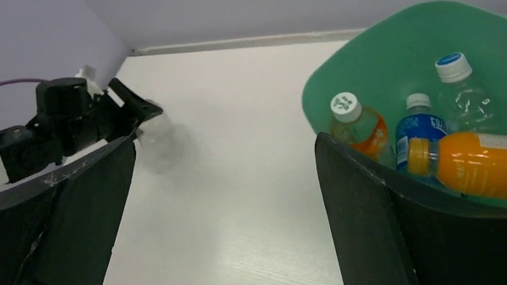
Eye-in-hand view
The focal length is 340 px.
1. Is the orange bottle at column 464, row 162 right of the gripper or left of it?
right
